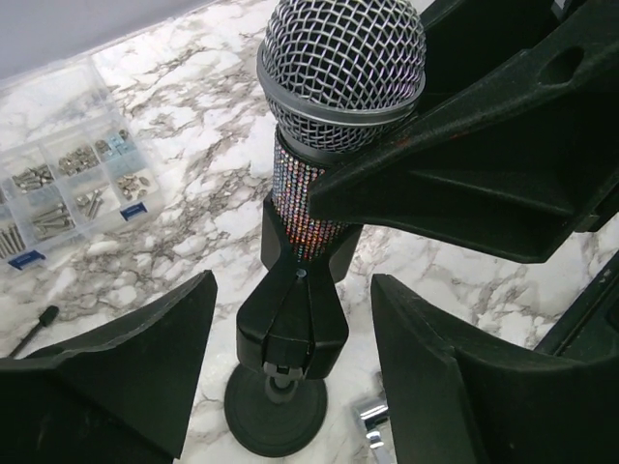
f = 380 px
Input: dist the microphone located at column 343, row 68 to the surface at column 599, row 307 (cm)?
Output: Around 57.2 centimeters, point to point.
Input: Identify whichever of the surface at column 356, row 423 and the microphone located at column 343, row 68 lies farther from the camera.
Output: That's the surface at column 356, row 423.
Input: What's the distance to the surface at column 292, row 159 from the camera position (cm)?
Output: Estimated at 12.9 centimeters.
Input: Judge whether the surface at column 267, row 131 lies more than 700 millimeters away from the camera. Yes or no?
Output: No
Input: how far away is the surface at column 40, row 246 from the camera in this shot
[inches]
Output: Depth: 15.7 inches.
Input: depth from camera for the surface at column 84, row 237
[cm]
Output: The camera is 44.1 centimeters from the surface at column 84, row 237.
